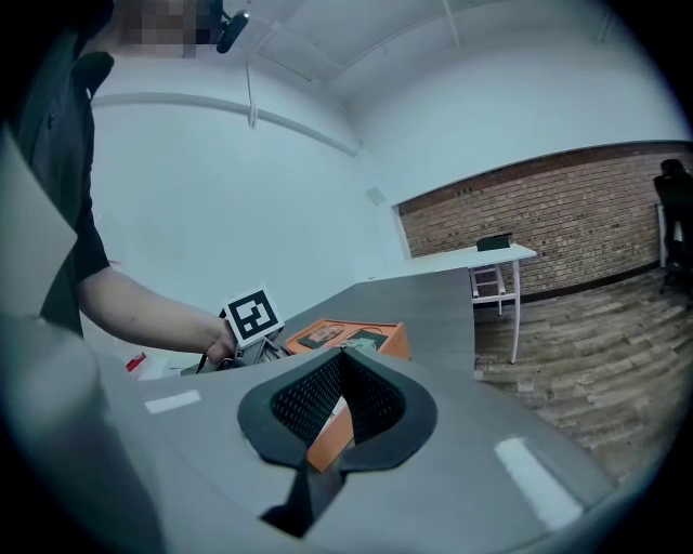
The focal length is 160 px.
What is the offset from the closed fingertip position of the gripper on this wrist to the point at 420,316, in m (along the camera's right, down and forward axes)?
(0.231, 0.080, 0.353)

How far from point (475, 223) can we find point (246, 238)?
1.94 m

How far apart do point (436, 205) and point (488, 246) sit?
817 mm

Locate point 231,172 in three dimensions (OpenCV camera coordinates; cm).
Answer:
(-59.6, -51.8, 66.5)

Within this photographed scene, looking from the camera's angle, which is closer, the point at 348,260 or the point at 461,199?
the point at 348,260

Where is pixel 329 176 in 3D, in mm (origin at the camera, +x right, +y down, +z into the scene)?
(-140, -804, 1255)

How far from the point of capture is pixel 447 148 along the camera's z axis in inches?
47.85

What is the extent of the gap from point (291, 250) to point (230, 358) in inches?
30.00

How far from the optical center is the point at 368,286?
3.476 ft

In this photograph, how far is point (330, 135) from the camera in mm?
1285

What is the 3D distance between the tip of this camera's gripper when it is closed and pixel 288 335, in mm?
558

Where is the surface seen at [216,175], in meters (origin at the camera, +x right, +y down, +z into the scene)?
(-0.637, -0.474, 0.604)

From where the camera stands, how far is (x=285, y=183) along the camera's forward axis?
0.92m

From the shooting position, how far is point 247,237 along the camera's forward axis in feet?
2.33

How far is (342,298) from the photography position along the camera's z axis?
93.5 cm

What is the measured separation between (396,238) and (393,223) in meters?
0.17

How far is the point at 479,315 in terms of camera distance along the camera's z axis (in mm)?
1386

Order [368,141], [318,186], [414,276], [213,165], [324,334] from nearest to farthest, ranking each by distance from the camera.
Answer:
[324,334] → [213,165] → [414,276] → [318,186] → [368,141]

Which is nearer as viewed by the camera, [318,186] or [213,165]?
[213,165]

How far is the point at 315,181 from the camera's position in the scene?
112.2cm

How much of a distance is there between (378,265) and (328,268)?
2.167 ft

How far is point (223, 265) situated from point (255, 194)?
16.49 inches

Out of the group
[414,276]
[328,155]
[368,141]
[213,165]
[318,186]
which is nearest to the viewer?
[213,165]

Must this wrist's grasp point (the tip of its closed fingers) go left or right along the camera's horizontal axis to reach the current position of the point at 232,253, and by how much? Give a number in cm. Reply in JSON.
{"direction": "left", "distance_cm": 50.5}

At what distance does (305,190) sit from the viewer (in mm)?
1039

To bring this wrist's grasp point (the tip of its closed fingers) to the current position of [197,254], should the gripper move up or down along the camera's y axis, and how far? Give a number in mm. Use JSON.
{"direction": "up", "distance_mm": 126}

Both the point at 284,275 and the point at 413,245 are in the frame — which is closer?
the point at 284,275
